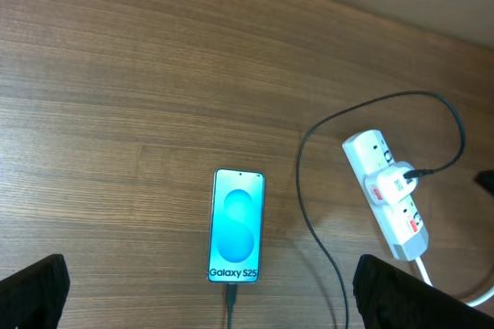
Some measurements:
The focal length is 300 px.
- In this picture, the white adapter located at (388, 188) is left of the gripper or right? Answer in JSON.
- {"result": "right"}
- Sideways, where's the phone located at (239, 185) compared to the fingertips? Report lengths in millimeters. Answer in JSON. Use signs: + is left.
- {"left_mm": -33}
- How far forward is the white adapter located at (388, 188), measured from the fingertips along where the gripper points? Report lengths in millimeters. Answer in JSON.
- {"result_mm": 283}
